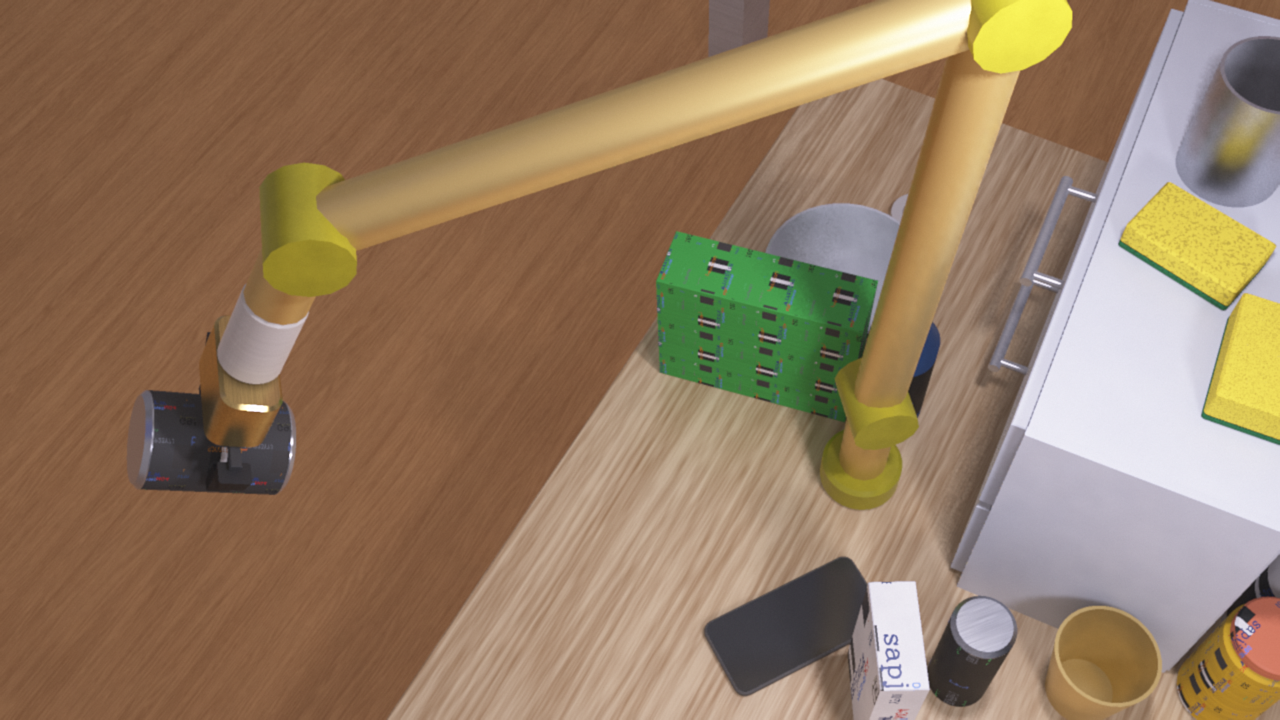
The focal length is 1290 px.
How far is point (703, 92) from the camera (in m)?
0.759
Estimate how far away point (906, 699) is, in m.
0.994
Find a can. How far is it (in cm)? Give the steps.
Position in the image: (971, 650)
Endpoints: (942, 634), (999, 668)
Size in the image = sqrt((999 - 942)^2 + (668 - 634)^2) = 66 px
True size: about 5.1 cm
Depth = focal length * true size / size in the image = 1290 * 5.1 / 66 = 99.7 cm
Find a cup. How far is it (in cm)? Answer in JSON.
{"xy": [1101, 664], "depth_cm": 113.9}
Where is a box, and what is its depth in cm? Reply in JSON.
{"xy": [888, 654], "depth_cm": 99.0}
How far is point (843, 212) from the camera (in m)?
1.371
